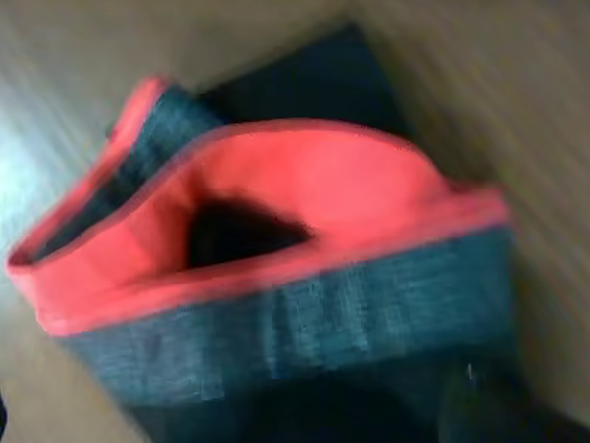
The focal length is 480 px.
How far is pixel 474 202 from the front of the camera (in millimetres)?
189

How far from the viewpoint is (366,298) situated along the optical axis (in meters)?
0.188

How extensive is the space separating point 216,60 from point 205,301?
0.447ft

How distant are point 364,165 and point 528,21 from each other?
0.349 ft

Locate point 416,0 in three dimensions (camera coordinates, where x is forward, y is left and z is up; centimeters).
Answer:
(23.7, -5.6, 10.4)

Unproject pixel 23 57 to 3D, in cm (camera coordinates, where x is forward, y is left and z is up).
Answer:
(27.3, 16.7, 10.2)

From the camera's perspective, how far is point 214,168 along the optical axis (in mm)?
198

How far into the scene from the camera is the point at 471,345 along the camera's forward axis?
184mm

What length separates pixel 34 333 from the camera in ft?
0.875

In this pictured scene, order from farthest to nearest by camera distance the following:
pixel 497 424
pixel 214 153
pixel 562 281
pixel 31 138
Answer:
pixel 31 138 → pixel 562 281 → pixel 214 153 → pixel 497 424

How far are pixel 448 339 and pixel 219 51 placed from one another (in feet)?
0.581

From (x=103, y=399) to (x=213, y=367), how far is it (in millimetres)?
121

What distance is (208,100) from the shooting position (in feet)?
0.817

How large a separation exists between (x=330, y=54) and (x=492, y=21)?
0.072 meters

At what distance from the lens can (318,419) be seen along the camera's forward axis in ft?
0.575

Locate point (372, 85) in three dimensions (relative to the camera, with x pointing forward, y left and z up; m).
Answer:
(0.237, -0.036, 0.065)

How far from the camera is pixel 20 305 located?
0.883 feet

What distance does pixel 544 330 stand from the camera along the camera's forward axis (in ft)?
0.738

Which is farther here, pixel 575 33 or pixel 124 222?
pixel 575 33

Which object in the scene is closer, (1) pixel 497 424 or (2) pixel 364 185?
(1) pixel 497 424

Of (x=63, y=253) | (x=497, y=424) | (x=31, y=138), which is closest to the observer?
(x=497, y=424)

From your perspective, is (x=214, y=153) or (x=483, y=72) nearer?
(x=214, y=153)

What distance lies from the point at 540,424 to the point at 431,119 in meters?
0.178
